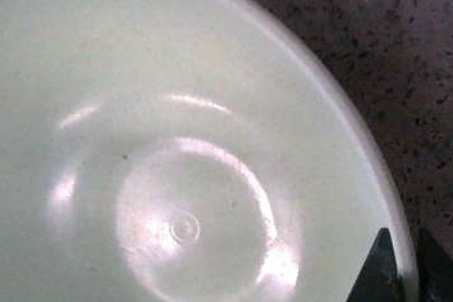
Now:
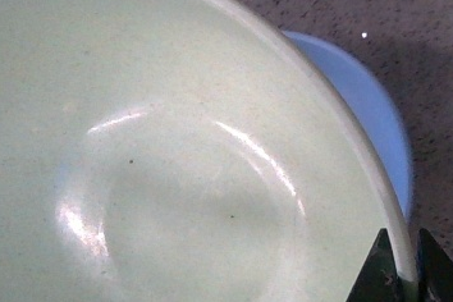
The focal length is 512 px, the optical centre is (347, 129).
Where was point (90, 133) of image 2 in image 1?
moved
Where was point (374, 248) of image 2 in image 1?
on the gripper
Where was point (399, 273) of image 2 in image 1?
on the gripper
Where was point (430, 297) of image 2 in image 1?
on the gripper
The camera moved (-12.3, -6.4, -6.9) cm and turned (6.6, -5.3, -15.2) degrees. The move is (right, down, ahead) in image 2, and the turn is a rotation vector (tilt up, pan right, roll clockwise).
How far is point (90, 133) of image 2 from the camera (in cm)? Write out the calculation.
In image 1: it moved, so can't triangulate
Depth ≈ 14.3 cm
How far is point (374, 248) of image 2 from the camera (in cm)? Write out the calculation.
In image 1: it moves with the camera, so can't triangulate
Depth ≈ 9.2 cm
